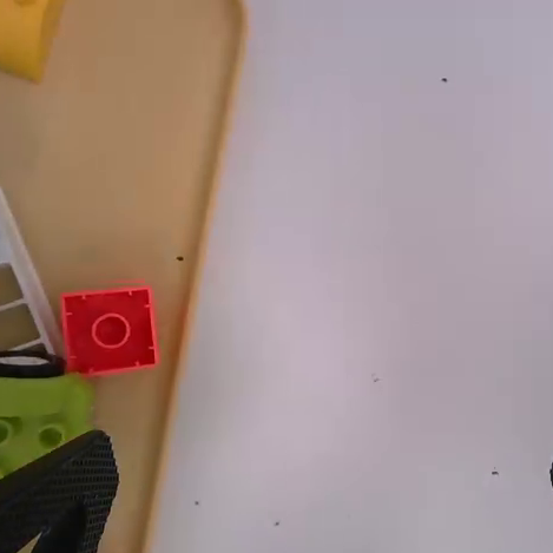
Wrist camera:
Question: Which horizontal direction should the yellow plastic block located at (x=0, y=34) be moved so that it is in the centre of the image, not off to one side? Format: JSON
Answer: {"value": "right"}

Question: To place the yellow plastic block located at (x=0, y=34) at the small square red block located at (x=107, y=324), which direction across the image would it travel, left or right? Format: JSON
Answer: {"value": "right"}

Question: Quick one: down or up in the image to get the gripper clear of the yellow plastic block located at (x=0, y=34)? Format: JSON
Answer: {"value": "down"}

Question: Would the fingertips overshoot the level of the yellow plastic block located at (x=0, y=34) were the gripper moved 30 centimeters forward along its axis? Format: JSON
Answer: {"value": true}

